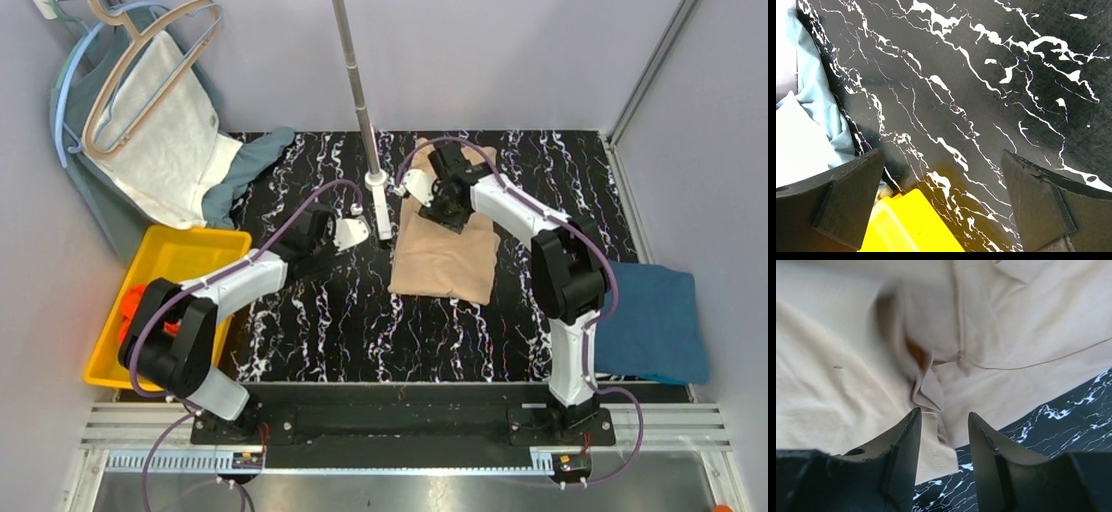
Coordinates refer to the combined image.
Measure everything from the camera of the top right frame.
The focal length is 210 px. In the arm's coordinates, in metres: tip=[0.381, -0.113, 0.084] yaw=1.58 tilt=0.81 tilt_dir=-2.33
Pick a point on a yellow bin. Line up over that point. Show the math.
Yellow bin: at (908, 226)
Going straight down, the gripper lands at: (987, 128)
Error right in the image ~ -0.067 m
Error up in the image ~ -0.127 m
Image right, in the arm's axes = (cos(yaw), sin(yaw)) = (cos(1.58), sin(1.58)) = (-0.009, 1.000)
Image up, in the arm's axes = (-sin(yaw), cos(yaw)) = (-1.000, -0.009)
Move = error right * image right + error up * image up = -0.067 * (-0.009, 1.000) + (-0.127) * (-1.000, -0.009) = (0.128, -0.066) m
Target = tip + move = (0.381, -0.113) + (0.128, -0.066) = (0.509, -0.179) m
Length of the move = sqrt(0.128**2 + (-0.066)**2) = 0.144 m
Lined up to begin with (within 0.02 m)? 0.144 >= 0.02, so no
